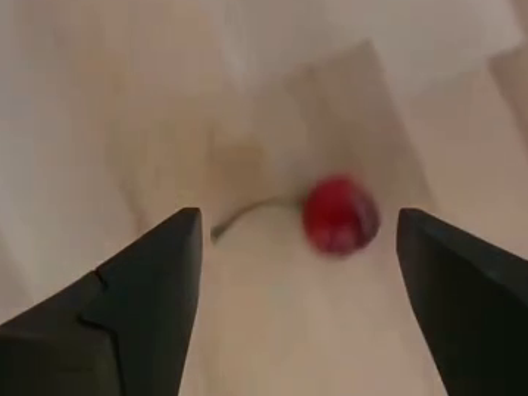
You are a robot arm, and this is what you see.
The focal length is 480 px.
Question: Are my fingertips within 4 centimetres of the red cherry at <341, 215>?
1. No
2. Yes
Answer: 2. Yes

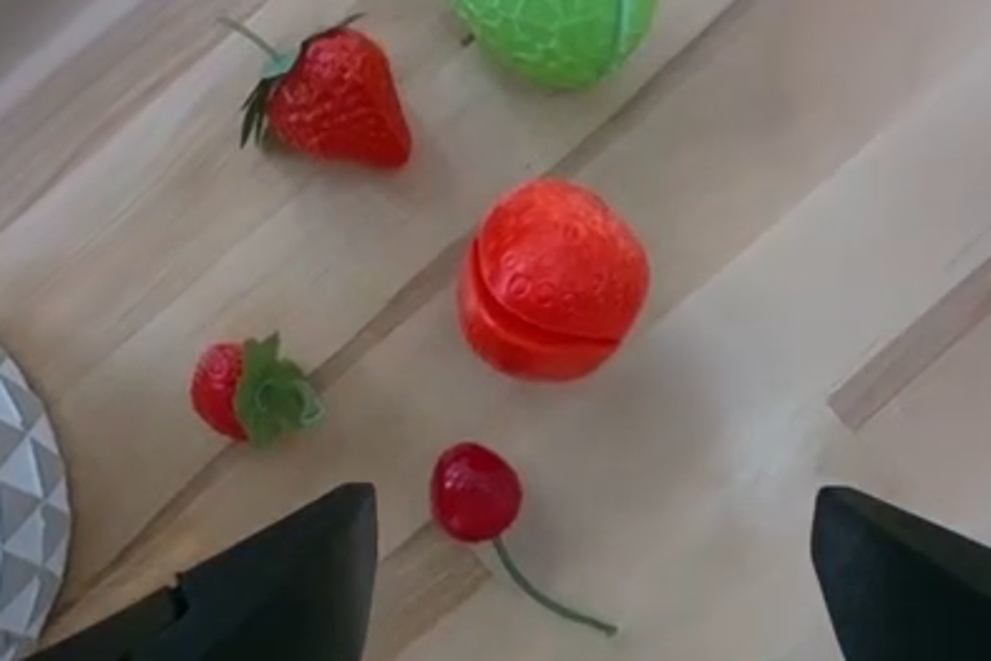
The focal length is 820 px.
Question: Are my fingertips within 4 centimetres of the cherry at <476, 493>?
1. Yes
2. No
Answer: 2. No

